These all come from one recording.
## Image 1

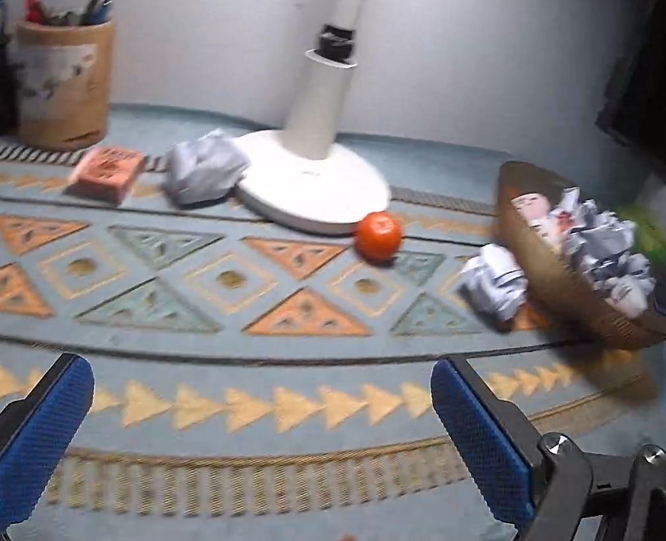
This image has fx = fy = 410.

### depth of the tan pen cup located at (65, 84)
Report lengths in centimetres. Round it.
26 cm

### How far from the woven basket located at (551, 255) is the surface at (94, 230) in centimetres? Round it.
34 cm

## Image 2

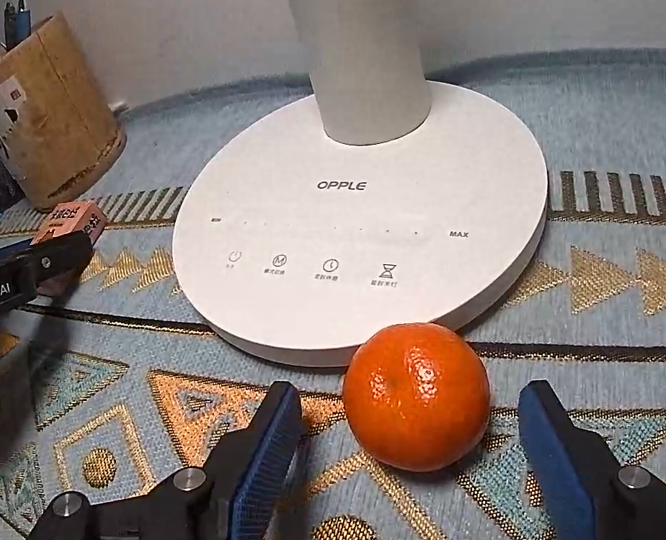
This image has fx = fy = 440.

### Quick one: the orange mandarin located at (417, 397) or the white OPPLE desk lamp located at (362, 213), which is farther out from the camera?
the white OPPLE desk lamp

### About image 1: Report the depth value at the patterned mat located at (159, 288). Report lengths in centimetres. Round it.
23 cm

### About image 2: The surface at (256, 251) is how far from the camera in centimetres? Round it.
16 cm

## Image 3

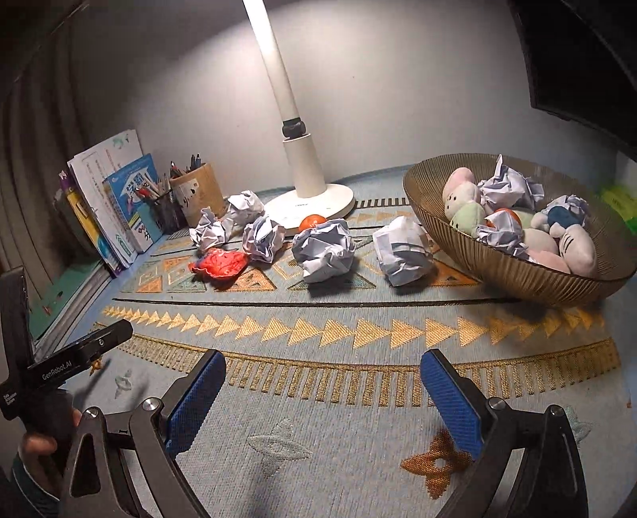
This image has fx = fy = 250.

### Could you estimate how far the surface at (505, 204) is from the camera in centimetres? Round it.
19 cm

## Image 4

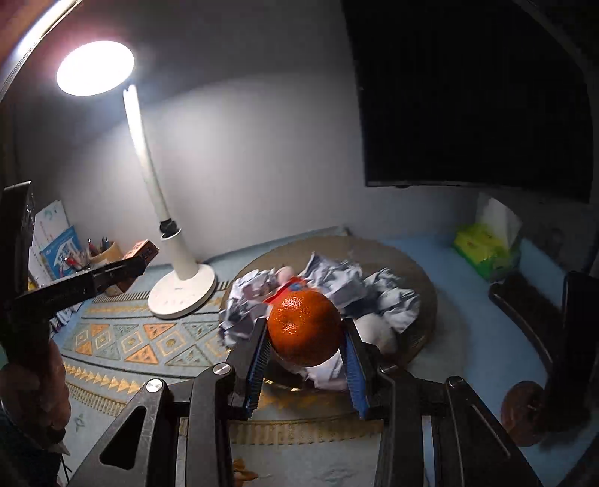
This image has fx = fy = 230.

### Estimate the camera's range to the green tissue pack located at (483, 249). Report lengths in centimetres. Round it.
34 cm

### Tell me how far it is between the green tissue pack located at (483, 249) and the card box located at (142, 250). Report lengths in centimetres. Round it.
52 cm

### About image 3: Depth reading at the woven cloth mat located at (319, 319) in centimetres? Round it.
21 cm

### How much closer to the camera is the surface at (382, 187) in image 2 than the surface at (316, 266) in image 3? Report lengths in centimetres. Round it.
5 cm

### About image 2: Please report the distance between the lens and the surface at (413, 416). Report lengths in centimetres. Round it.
10 cm

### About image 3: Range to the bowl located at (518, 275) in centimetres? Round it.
11 cm

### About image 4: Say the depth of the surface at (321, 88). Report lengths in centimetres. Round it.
33 cm

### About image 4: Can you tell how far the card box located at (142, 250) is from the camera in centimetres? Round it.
17 cm

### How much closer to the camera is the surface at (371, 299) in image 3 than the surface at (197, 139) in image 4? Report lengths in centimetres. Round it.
16 cm

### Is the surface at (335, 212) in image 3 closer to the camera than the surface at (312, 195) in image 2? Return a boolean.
false

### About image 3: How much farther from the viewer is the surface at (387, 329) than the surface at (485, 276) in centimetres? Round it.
3 cm

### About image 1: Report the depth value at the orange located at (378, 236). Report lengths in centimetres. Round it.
31 cm

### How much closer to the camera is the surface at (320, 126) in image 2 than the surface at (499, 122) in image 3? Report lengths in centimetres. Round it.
6 cm

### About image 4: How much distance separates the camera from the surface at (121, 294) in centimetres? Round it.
45 cm

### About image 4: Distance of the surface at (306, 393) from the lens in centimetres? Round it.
24 cm

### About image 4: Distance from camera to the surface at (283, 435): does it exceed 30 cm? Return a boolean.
false

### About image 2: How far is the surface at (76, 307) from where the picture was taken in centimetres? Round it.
20 cm

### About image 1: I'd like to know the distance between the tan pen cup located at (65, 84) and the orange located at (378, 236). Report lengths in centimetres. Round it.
29 cm

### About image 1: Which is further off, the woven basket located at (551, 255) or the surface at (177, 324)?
the woven basket located at (551, 255)

